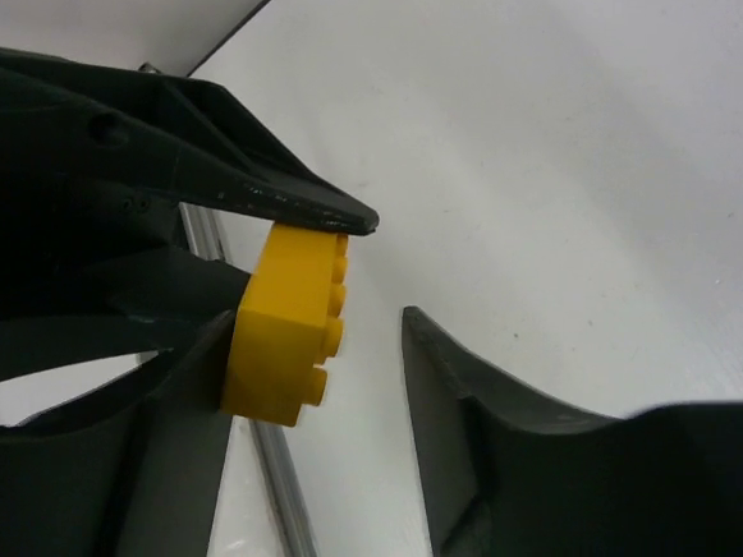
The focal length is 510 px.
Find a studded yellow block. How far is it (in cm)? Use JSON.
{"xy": [288, 323], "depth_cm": 11.4}
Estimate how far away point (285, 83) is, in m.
0.535
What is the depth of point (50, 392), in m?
0.620
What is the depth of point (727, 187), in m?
0.306
